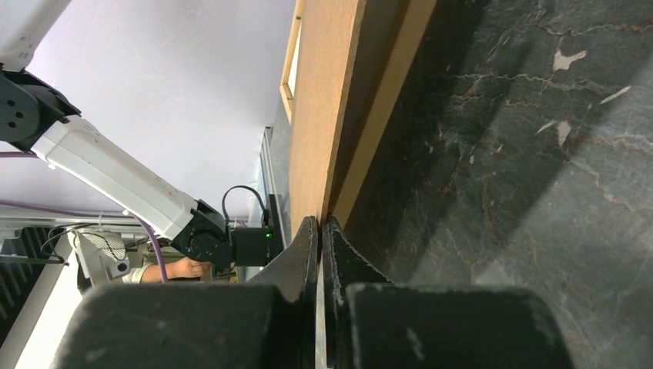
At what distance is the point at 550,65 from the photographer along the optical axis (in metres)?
0.118

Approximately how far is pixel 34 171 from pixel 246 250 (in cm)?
52.3

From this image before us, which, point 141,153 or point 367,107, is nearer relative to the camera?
point 367,107

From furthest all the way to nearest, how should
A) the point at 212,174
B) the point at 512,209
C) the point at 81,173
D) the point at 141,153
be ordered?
1. the point at 212,174
2. the point at 141,153
3. the point at 81,173
4. the point at 512,209

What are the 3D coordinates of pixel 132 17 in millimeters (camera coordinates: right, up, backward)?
(-324, 285, -556)

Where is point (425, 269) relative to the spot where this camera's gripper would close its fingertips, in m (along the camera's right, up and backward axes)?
(0.055, -0.028, -0.028)

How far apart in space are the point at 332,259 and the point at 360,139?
0.161m

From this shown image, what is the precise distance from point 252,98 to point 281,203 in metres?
0.279

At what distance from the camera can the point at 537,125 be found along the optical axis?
0.397 feet

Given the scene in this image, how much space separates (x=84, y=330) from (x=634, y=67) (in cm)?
13.6

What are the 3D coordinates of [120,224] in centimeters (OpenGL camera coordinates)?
(-47.8, -9.0, -77.4)

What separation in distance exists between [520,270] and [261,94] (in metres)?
0.646

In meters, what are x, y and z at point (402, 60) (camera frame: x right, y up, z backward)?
(0.049, 0.079, -0.208)

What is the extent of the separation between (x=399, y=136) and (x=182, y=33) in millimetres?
537

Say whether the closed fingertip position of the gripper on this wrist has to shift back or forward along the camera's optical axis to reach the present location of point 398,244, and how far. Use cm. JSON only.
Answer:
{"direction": "forward", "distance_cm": 5.5}

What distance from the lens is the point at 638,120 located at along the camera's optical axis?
3.62 inches

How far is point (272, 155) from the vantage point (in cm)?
64.1

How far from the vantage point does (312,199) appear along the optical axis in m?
0.152

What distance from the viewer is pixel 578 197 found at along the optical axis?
105 millimetres

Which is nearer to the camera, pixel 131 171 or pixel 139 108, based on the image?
pixel 131 171

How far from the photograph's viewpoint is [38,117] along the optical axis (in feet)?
1.197

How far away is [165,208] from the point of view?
0.448 metres

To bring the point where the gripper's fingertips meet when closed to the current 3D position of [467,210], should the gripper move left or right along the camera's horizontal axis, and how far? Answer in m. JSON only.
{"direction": "right", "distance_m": 0.067}

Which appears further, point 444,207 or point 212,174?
point 212,174

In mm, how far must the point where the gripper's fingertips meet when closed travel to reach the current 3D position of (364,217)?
107

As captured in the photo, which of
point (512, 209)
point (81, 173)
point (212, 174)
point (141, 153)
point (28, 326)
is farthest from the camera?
point (28, 326)

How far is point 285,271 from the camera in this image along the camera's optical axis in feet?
0.273
